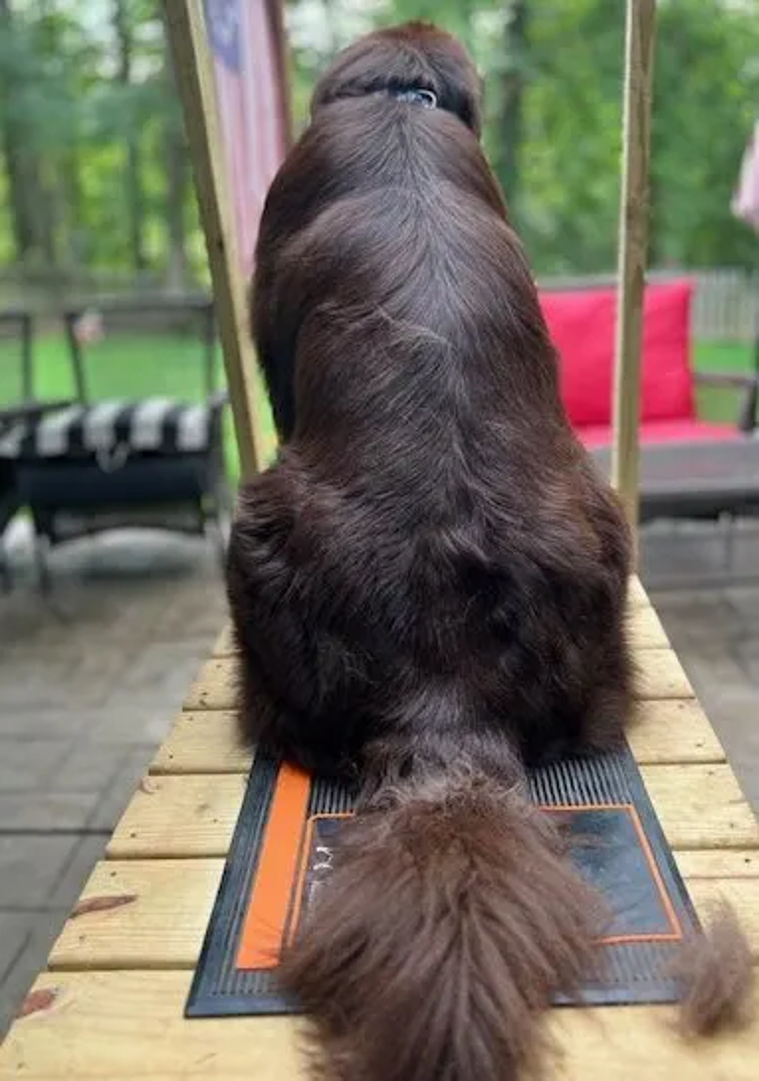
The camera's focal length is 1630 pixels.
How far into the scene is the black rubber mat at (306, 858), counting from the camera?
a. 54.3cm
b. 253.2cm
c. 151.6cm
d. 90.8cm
c

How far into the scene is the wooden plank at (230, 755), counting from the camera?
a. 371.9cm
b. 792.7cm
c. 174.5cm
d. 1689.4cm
c

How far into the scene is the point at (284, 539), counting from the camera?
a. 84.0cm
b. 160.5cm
b

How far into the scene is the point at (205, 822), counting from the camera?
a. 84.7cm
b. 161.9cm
b

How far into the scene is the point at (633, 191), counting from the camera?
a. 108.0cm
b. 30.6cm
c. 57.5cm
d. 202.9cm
d

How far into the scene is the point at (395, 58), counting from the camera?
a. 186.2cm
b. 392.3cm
a

